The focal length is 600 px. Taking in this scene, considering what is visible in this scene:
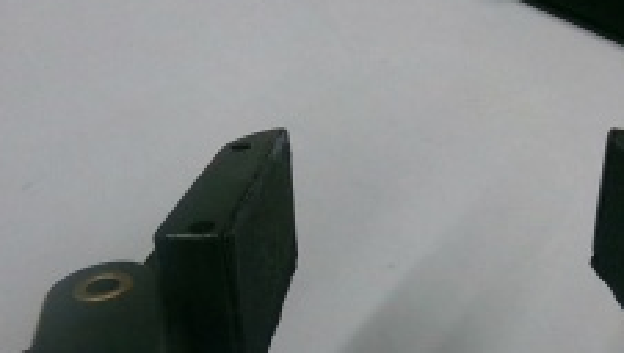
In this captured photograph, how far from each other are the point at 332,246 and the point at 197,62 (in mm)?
72

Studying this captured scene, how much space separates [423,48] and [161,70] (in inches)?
3.10

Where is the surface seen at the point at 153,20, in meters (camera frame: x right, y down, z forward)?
(-0.046, -0.047, 0.191)

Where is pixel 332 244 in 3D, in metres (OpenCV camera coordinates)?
(0.005, 0.016, 0.144)

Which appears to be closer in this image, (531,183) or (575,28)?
(531,183)

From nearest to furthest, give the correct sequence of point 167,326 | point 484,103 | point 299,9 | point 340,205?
point 167,326, point 340,205, point 484,103, point 299,9

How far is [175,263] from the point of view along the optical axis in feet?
0.247

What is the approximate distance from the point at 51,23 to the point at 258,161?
0.407 feet

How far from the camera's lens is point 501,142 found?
6.53 inches

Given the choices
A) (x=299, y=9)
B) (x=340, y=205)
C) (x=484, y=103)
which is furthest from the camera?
(x=299, y=9)

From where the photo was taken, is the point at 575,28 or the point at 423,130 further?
the point at 575,28

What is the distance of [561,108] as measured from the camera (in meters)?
0.175

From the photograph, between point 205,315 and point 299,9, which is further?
point 299,9

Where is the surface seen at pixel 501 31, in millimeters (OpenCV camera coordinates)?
(64, -49, 196)

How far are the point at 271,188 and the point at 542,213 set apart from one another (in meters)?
0.090

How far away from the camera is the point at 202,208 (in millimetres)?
80

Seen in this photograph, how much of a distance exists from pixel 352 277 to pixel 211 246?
0.070 metres

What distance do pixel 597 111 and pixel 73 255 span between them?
5.88 inches

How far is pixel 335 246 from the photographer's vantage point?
0.144 metres

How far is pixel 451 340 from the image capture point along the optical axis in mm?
130

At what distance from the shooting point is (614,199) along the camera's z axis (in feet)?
0.296

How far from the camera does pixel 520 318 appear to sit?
5.23 inches

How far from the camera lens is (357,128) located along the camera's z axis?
0.168 metres
